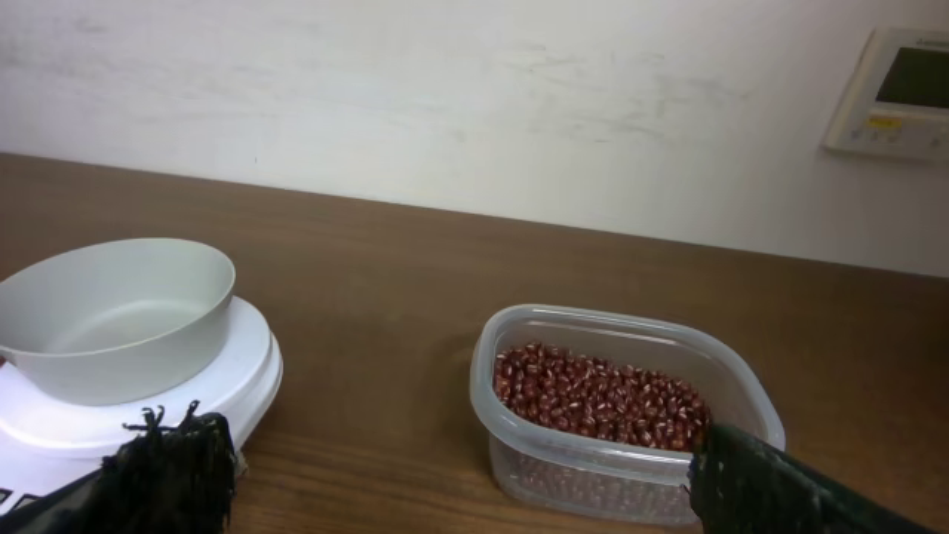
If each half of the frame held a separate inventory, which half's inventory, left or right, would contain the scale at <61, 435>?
Left

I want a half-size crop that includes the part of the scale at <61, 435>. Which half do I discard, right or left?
Right

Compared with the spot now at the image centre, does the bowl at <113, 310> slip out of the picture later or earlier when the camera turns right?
Earlier

